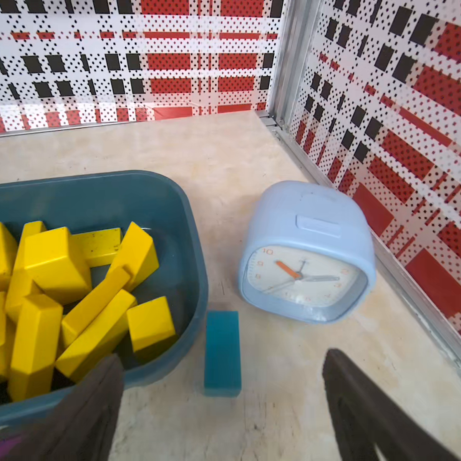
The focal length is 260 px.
Say whether the arm needs to shift left or right to align with the teal bin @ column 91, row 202.
left
How far past the fingertips, in the pointing direction, is the teal bin? I need it in metres. Just the number.
0.159
would 0.051 m of forward travel leave the gripper short of the pale blue clock
yes
